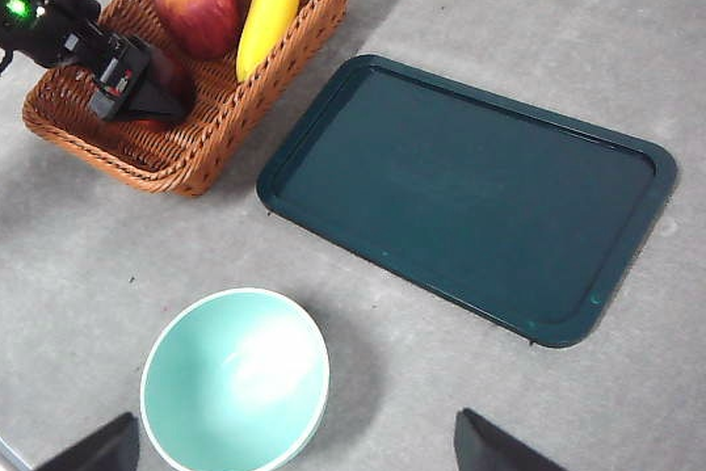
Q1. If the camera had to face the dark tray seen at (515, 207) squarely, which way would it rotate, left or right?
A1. right

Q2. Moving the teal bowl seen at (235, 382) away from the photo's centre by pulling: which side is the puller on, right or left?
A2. left

